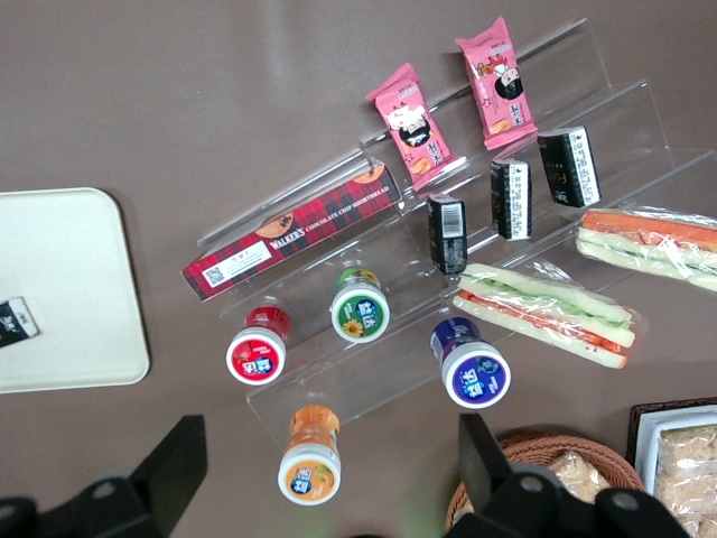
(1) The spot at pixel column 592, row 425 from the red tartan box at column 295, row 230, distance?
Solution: 21.1 in
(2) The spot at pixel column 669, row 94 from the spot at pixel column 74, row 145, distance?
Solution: 28.9 in
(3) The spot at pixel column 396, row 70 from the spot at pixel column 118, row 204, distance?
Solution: 15.0 in
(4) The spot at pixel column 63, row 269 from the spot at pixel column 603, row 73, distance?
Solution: 28.4 in
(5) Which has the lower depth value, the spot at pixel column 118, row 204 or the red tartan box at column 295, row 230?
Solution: The red tartan box at column 295, row 230
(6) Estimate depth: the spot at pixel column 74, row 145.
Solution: 20.4 in
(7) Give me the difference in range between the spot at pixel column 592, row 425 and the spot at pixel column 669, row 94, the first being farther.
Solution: 4.5 in
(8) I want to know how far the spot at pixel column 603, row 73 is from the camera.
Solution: 20.5 in
